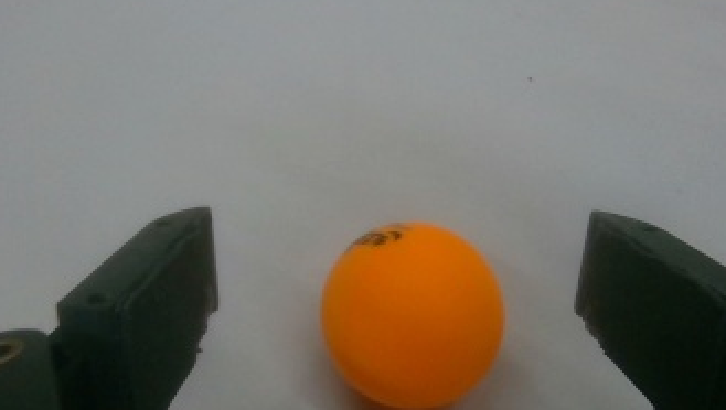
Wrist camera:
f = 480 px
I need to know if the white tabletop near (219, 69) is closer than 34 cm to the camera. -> yes
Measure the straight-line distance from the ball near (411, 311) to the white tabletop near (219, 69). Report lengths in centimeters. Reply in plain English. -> Looks like 13.4 cm.
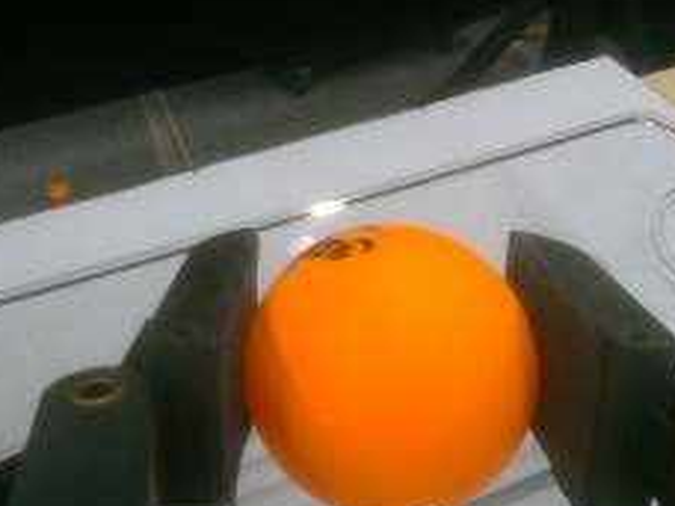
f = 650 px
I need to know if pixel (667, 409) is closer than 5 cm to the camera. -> no
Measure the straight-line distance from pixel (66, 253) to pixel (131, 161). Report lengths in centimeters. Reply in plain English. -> Looks like 106.8 cm.
